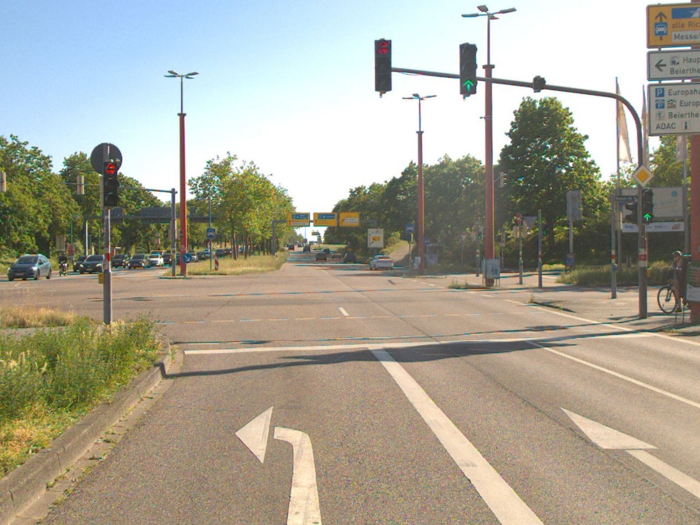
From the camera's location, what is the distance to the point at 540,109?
7861 centimetres

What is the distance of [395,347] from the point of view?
14791 mm

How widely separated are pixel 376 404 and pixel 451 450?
2.15 m

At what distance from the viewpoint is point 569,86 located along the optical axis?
71.9ft

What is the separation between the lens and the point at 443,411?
8.68m

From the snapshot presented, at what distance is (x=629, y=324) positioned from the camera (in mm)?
20138

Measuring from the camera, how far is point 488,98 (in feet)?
141

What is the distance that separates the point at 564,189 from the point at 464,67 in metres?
58.3

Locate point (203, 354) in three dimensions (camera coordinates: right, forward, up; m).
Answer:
(-2.26, 13.57, -1.34)

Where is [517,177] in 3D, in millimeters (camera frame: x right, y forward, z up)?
(14207, 75449, 6843)

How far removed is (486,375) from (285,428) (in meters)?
4.19

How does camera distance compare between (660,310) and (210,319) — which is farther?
(660,310)

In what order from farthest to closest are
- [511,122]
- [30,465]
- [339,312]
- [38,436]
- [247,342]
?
[511,122] → [339,312] → [247,342] → [38,436] → [30,465]

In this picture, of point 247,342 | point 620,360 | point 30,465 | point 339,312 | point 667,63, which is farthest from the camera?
point 339,312

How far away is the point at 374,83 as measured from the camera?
66.5ft

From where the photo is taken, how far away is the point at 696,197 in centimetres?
4964

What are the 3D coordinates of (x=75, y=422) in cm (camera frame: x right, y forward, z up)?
(-223, 714, -124)

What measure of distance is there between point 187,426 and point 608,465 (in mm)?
3558

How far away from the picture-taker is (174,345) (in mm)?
14592

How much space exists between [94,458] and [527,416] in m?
4.23

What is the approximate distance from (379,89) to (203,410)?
12954 mm

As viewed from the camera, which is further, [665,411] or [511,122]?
[511,122]

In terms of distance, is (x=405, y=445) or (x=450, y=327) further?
(x=450, y=327)
